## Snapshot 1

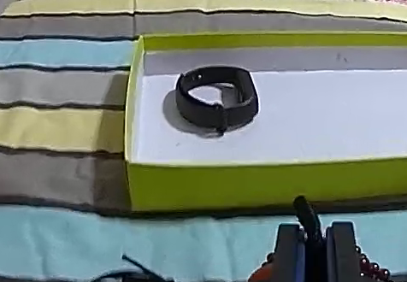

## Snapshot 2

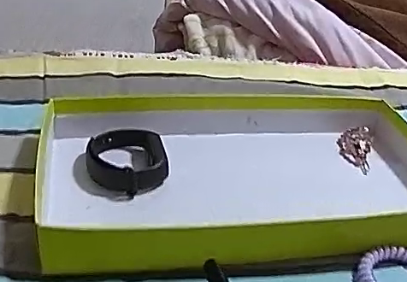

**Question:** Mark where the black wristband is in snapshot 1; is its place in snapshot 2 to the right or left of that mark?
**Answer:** left

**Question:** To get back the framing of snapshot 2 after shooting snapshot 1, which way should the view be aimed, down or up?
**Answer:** up

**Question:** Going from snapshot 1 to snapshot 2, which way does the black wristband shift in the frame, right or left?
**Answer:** left

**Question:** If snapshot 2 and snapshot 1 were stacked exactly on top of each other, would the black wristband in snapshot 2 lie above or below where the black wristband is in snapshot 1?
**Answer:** below

